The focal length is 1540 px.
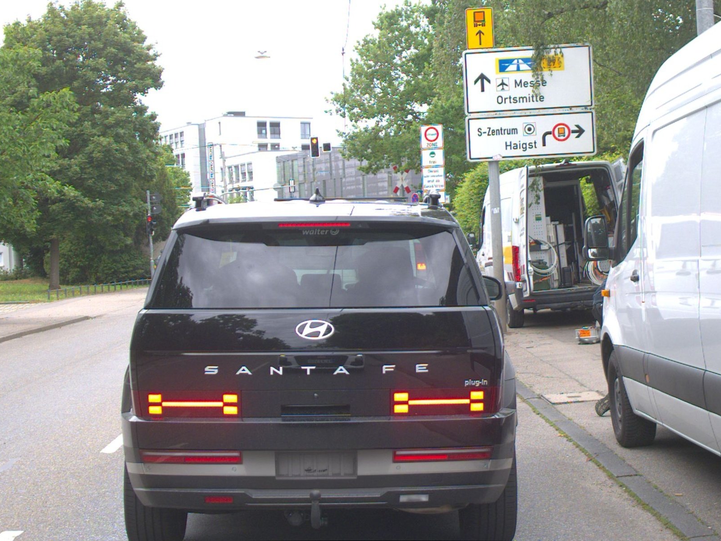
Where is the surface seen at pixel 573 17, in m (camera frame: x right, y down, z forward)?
(3.65, -4.30, 26.41)

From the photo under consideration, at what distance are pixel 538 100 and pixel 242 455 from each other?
1798 centimetres

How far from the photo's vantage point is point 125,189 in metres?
60.6

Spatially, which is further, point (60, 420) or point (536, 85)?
point (536, 85)

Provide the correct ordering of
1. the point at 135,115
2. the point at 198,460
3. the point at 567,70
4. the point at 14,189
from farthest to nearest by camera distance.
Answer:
the point at 135,115, the point at 14,189, the point at 567,70, the point at 198,460

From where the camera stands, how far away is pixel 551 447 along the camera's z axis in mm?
11465

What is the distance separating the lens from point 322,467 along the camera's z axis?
6.72 m

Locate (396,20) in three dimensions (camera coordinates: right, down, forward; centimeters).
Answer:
(149, -1016, 6313)

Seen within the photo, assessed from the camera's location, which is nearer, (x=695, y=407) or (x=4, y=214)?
(x=695, y=407)

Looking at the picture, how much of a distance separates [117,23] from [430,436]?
5572 cm

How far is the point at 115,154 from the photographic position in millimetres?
58661

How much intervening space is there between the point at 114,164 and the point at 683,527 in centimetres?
5351

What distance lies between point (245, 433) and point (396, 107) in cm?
5718

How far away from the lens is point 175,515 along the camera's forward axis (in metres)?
6.88

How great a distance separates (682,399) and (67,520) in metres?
3.52

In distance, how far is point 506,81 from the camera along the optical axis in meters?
24.0

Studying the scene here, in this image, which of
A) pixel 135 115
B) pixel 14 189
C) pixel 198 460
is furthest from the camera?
pixel 135 115

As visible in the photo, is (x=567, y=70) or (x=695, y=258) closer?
(x=695, y=258)

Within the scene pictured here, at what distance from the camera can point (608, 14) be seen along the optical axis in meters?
23.2

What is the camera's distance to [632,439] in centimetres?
1081

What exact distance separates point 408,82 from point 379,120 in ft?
15.8

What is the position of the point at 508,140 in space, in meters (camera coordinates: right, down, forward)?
(2.30, -2.01, 24.05)

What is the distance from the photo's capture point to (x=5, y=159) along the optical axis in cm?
3687
